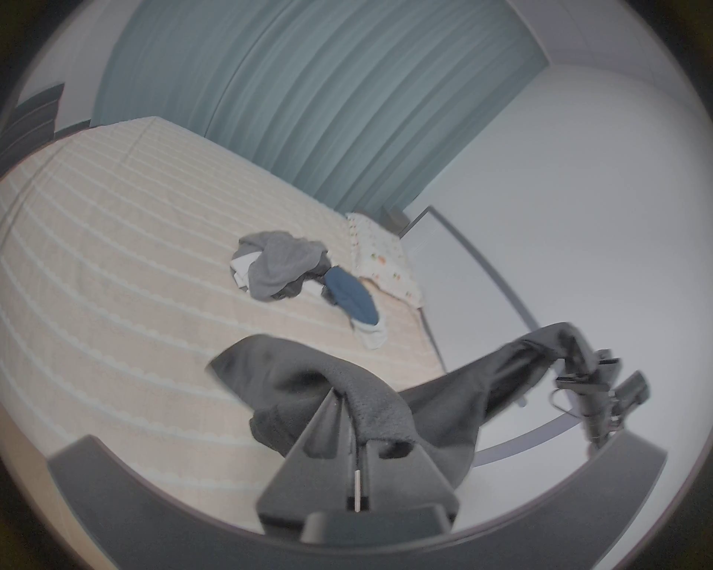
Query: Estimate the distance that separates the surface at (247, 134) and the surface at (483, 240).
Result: The direct distance between the surface at (247, 134) and the surface at (483, 240) works out to 167.6 centimeters.
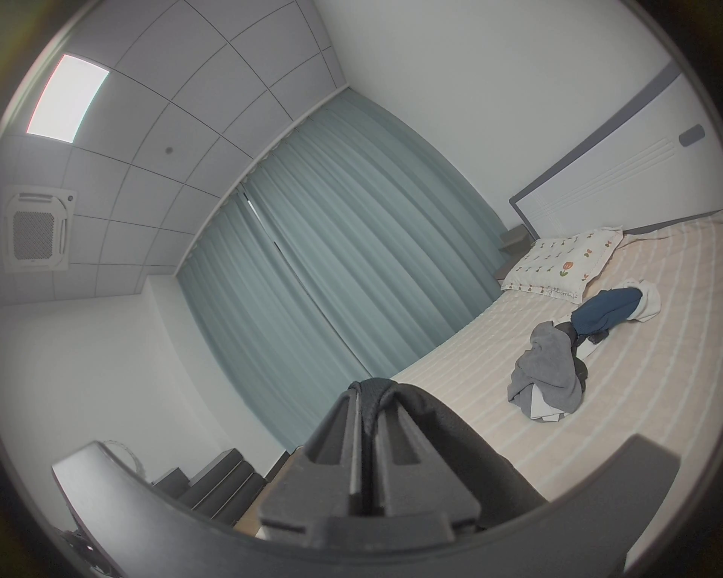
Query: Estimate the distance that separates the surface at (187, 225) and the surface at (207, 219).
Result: The direct distance between the surface at (187, 225) and the surface at (207, 219) works out to 26.5 centimeters.
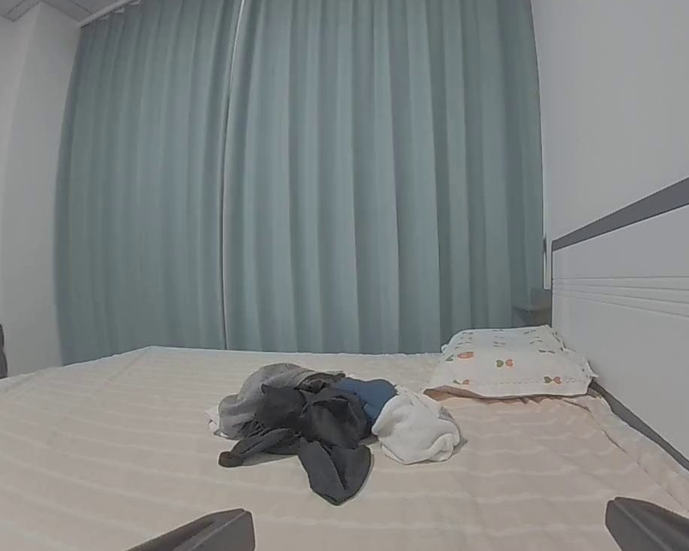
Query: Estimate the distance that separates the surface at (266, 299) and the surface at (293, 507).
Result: The direct distance between the surface at (266, 299) and the surface at (293, 507) works out to 168.4 centimeters.
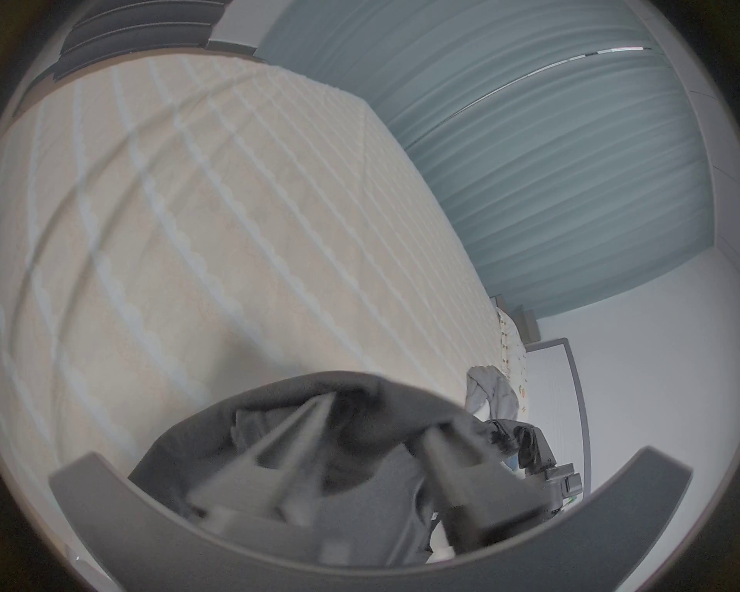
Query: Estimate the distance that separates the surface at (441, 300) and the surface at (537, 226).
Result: The direct distance between the surface at (441, 300) and the surface at (537, 226) works out to 112.9 centimeters.
